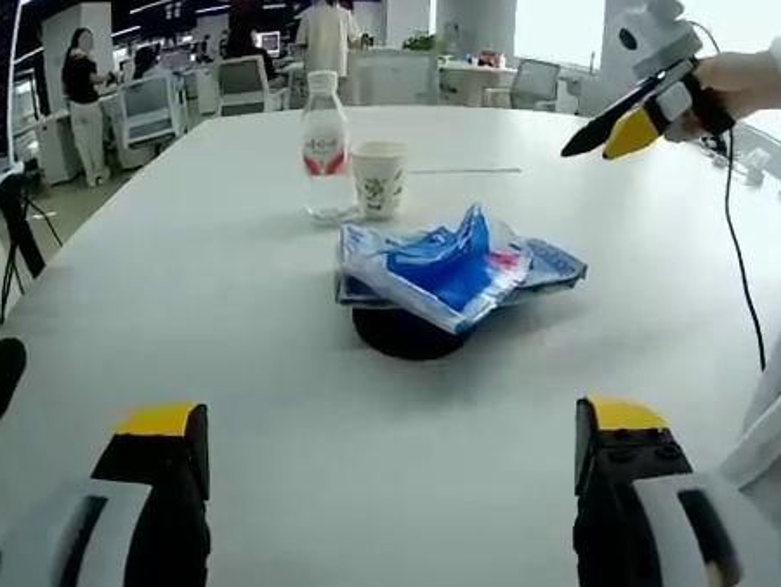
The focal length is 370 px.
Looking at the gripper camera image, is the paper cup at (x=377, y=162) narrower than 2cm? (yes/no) no
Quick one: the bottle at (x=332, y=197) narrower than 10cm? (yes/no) yes
